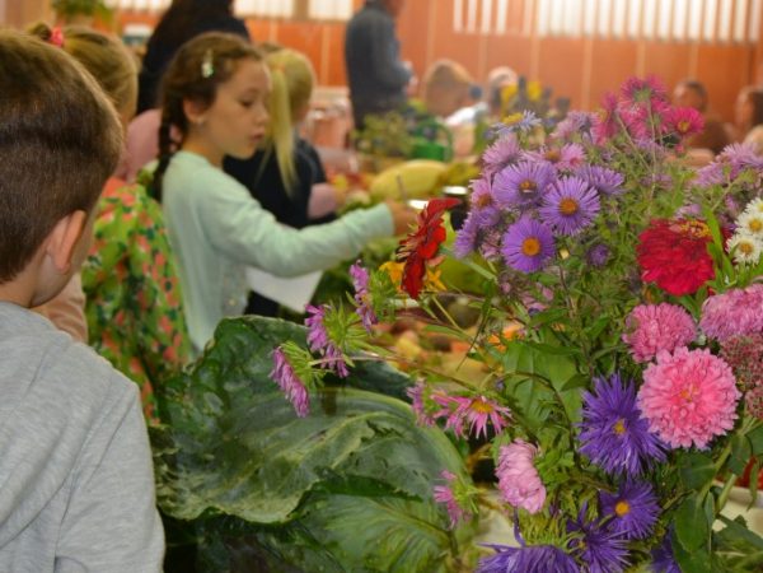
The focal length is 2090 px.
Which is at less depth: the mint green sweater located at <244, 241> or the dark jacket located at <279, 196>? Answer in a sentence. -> From the camera's viewpoint, the closer of the mint green sweater located at <244, 241> and the dark jacket located at <279, 196> is the mint green sweater.
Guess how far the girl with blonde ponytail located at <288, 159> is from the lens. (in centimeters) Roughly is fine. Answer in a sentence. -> In camera coordinates, the girl with blonde ponytail located at <288, 159> has a depth of 458 centimeters.
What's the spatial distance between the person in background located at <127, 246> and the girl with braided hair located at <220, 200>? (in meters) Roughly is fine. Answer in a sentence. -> The straight-line distance between the person in background located at <127, 246> and the girl with braided hair located at <220, 200> is 0.40 meters.
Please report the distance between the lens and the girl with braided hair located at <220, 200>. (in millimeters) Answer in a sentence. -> From the viewpoint of this photo, the girl with braided hair located at <220, 200> is 3989 millimeters away.
